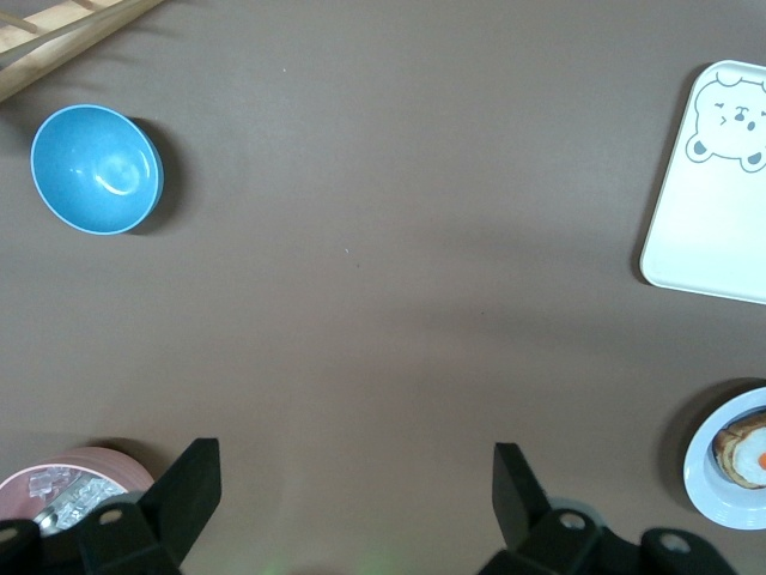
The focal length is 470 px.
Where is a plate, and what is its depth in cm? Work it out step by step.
Position in the image: (706, 240)
Edge pixels: (703, 72), (703, 292)
Span in the image = 292 − 72 = 220 px
Actual span ≈ 26.5 cm
Depth = focal length × actual span ÷ span in the image = 470 × 26.5 ÷ 220 = 56.6 cm
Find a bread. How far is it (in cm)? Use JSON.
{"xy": [737, 443], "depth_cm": 61.2}
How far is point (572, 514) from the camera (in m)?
0.107
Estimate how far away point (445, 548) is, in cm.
68.0
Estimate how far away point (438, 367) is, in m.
0.614
